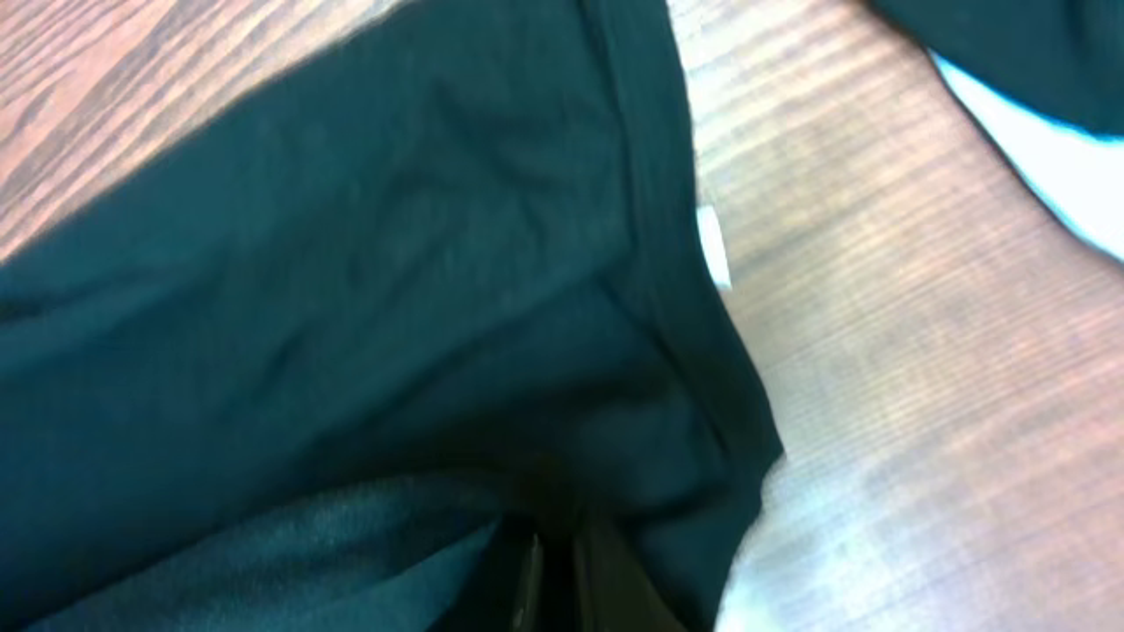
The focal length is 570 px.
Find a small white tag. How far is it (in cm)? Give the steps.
Position in the image: (708, 218)
Opposite edges: (704, 206), (721, 288)
Size in pixels = √((721 - 704)² + (288 - 206)²) = 84 px
True size ≈ 3.1 cm
Depth = focal length × true size / size in pixels = 570 × 3.1 / 84 = 21.0 cm
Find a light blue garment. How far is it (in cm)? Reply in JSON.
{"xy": [1066, 160], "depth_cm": 18.2}
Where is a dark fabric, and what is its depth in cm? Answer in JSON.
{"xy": [383, 290], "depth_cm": 21.3}
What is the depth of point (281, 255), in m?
0.216
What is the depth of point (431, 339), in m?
0.212
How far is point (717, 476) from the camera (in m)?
0.209
